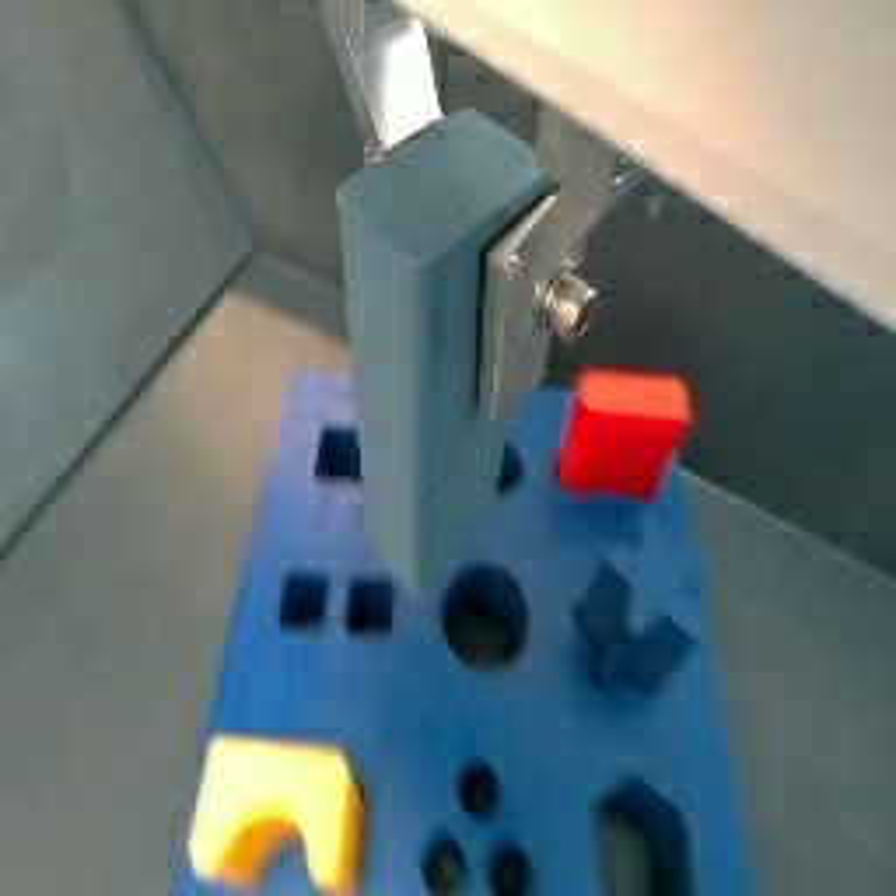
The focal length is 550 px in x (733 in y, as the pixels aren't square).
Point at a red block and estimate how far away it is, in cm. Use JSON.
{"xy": [624, 432], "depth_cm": 26.3}
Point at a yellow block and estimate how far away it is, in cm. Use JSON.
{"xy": [257, 799], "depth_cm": 18.3}
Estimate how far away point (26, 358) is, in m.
0.347
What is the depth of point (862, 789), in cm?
27.9
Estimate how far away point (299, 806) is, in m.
0.182
